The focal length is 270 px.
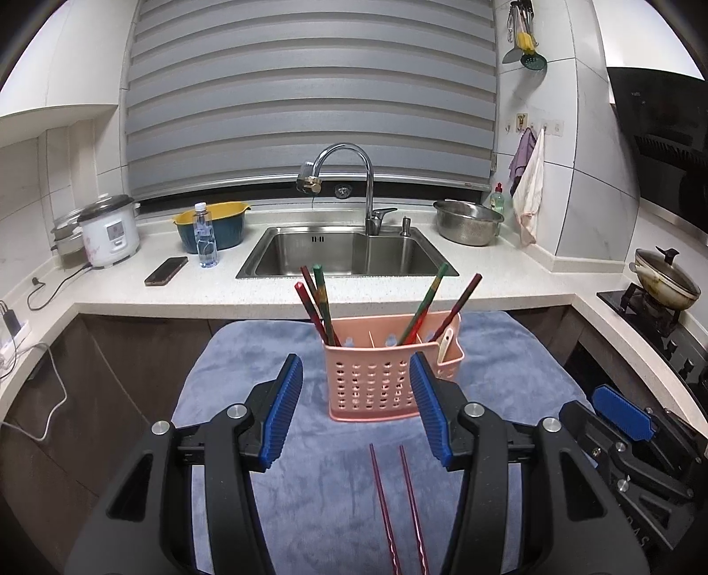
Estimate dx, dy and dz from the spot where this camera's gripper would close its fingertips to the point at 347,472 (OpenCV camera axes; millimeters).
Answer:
(-9, 200, 158)

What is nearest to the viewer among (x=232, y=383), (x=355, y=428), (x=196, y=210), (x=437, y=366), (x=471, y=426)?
(x=471, y=426)

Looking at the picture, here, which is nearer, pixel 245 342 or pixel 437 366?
pixel 437 366

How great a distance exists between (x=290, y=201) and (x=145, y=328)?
0.748m

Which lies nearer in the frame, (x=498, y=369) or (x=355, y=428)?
(x=355, y=428)

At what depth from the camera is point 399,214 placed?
1051 millimetres

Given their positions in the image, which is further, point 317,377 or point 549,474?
point 317,377

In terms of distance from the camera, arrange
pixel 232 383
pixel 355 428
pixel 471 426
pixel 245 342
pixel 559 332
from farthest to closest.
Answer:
1. pixel 559 332
2. pixel 245 342
3. pixel 232 383
4. pixel 355 428
5. pixel 471 426

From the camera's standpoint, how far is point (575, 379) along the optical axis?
61.1cm

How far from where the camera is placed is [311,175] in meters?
0.737

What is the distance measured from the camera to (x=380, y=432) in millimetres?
345

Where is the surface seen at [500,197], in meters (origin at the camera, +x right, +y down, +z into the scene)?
(0.598, -0.370, 0.959)

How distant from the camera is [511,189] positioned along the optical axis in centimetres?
85.4

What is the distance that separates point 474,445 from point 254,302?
1.779 ft

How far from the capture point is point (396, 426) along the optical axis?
35.3 cm

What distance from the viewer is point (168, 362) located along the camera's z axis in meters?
0.618

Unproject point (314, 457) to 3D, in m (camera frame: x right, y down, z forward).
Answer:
(-0.053, 0.225, 0.307)

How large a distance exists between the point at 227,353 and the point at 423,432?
1.256 ft

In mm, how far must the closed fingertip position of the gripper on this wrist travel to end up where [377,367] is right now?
195

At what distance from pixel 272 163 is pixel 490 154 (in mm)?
933

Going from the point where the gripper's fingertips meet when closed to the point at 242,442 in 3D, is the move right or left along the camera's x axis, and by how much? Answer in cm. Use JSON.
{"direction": "left", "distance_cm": 3.3}

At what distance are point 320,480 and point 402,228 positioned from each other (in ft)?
2.876

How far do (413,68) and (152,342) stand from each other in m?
1.312

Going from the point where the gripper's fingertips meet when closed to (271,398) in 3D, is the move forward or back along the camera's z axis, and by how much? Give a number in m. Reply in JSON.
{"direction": "back", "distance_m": 0.044}

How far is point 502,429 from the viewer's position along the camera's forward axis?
6.3cm

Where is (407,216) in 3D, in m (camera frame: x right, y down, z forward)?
(0.215, -0.289, 1.067)

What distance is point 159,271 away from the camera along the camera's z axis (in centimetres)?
63.2
